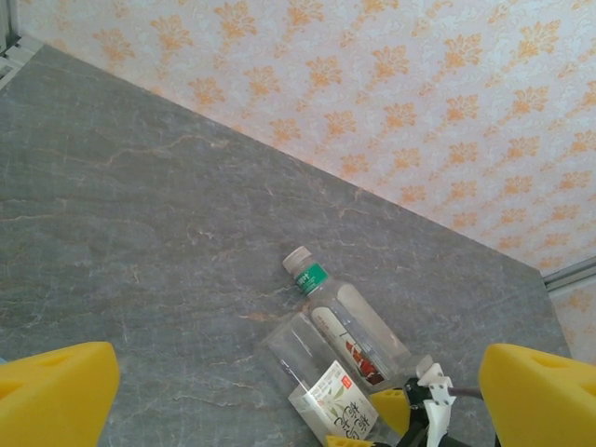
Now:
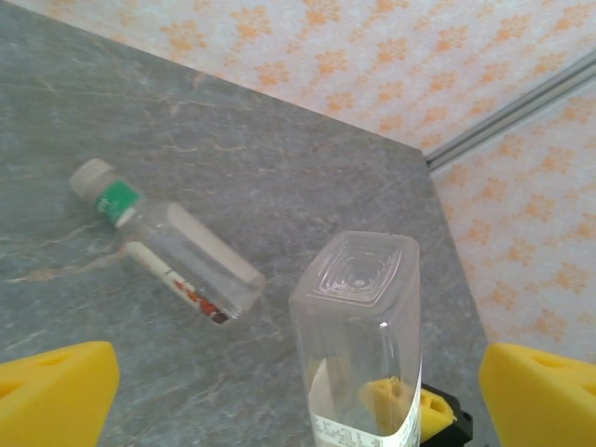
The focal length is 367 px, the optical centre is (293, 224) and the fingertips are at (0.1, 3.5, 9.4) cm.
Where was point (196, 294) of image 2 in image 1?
[361, 355]
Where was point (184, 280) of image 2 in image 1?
[355, 342]
